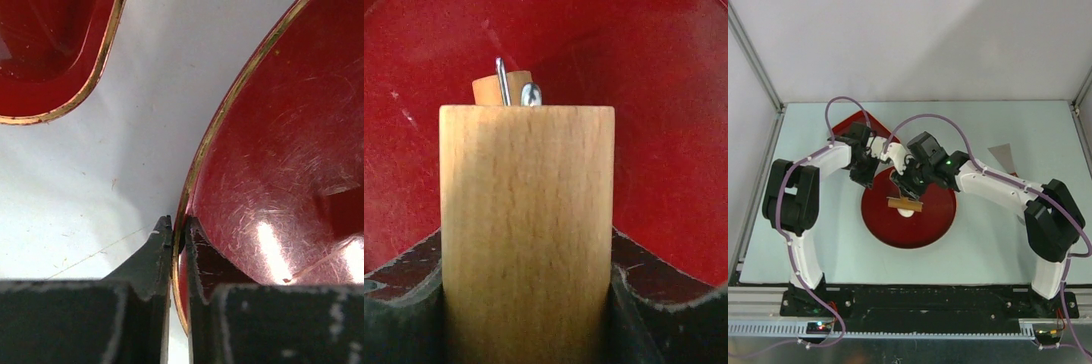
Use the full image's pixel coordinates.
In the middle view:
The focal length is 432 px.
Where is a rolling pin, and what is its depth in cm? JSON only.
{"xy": [526, 174], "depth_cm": 7.4}
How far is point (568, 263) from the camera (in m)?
0.08
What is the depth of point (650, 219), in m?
0.26
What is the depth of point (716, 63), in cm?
24.7
